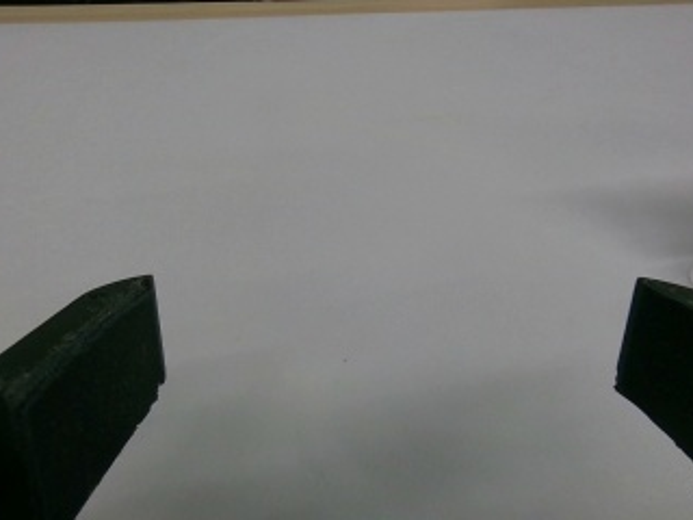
Would you say the spot at <548, 473> is behind the spot at <377, 44>, depth-wise, from the camera's view?
[A] No
[B] Yes
=> [A]
please estimate depth for the spot at <535, 92>
[A] 12 inches
[B] 9 inches
[C] 17 inches
=> [A]
What's the camera depth reading for the spot at <176, 66>?
[A] 12 inches
[B] 25 inches
[C] 55 inches
[D] 5 inches
=> [A]
distance camera the spot at <165, 115>
[A] 10 inches
[B] 26 inches
[C] 16 inches
=> [A]
Distance of the spot at <453, 94> from the lens?
[A] 21 inches
[B] 12 inches
[C] 6 inches
=> [B]
Estimate how far from the lens the spot at <338, 310> is.
[A] 3 inches
[B] 7 inches
=> [B]
Determine the distance from the spot at <453, 94> to the spot at <377, 44>.
[A] 13 inches
[B] 2 inches
[C] 7 inches
[D] 3 inches
=> [D]
